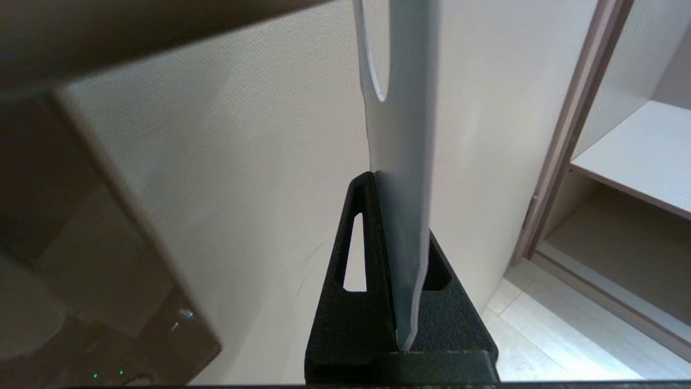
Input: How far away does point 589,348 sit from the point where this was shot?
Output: About 36.4 in
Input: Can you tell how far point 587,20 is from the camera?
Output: About 24.9 in
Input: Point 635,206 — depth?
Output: About 47.6 in
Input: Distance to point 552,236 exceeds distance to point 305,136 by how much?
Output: About 38.0 in
